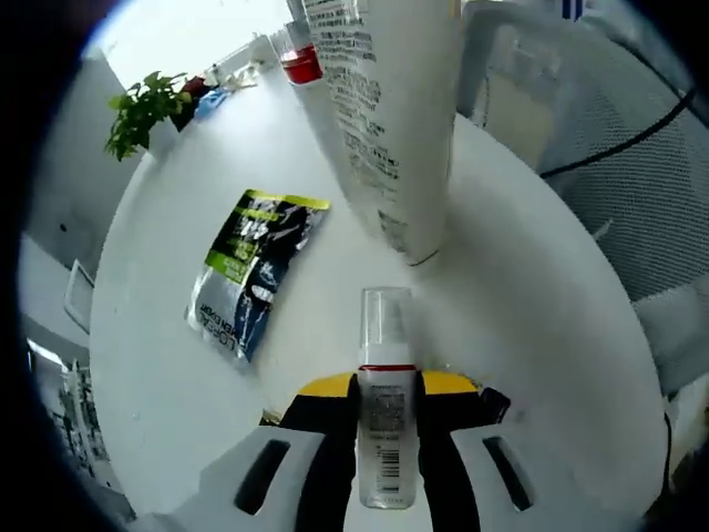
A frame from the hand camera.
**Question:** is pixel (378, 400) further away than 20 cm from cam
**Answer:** no

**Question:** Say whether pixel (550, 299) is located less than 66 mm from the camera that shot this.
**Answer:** no

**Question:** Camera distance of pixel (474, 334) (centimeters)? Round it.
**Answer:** roughly 13 cm

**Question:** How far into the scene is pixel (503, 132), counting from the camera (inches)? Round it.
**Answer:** roughly 8 in

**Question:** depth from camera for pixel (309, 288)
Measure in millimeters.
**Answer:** roughly 166 mm

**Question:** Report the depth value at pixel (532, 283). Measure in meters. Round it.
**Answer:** roughly 0.14 m

